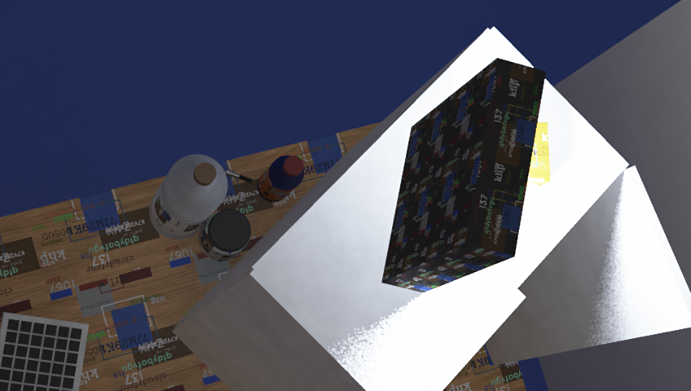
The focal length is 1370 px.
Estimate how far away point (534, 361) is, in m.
2.942
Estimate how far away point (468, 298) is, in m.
1.558
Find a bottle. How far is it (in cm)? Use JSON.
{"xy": [188, 196], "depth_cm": 193.3}
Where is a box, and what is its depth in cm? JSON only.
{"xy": [465, 179], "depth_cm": 131.2}
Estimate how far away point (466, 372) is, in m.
2.258
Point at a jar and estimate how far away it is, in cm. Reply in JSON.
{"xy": [225, 235], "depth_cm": 210.4}
